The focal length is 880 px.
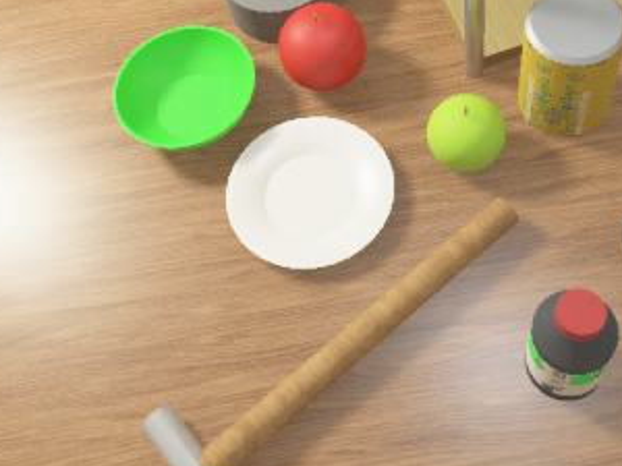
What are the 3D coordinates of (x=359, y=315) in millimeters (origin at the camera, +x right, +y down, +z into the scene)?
(37, 62, 673)

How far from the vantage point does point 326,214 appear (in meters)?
0.73

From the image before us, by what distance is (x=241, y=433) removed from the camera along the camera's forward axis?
2.111ft

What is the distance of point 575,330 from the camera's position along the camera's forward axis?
549mm

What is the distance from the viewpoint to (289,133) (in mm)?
758

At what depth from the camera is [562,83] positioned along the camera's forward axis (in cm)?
65.9

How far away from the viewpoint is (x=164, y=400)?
689 mm

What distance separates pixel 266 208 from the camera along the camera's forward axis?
2.428 ft

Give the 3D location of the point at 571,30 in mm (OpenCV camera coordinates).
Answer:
(192, -150, 643)

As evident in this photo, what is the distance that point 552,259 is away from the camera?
68.8 cm

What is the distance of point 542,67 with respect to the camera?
0.66m
